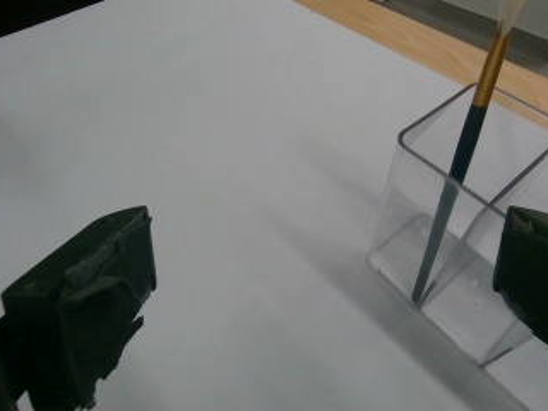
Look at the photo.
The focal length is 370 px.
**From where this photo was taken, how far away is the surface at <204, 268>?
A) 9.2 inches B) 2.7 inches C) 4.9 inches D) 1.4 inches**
A

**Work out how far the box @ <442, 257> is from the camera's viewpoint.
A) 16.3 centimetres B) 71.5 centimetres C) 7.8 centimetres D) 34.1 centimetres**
A

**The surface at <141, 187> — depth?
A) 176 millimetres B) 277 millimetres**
B

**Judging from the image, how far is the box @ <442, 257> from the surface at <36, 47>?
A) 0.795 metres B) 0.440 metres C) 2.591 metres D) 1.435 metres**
B

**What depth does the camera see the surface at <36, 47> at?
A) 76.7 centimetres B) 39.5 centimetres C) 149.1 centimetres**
B

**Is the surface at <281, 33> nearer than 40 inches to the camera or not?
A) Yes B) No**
A

